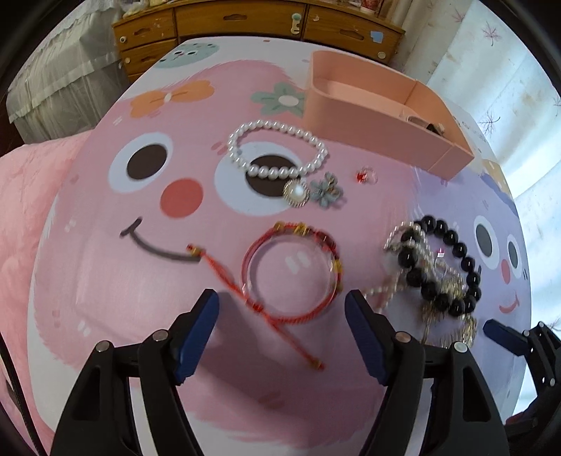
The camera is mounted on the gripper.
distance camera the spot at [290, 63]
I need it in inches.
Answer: I'd say 9.1 in.
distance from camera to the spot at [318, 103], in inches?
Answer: The camera is 5.6 in from the spot at [318, 103].
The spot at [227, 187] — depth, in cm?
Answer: It's roughly 14.9 cm from the lens.
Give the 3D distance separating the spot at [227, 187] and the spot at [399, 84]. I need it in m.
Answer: That's roughly 0.257 m.
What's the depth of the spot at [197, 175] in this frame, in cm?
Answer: 15.1 cm, roughly.
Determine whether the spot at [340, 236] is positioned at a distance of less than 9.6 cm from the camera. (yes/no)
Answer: no
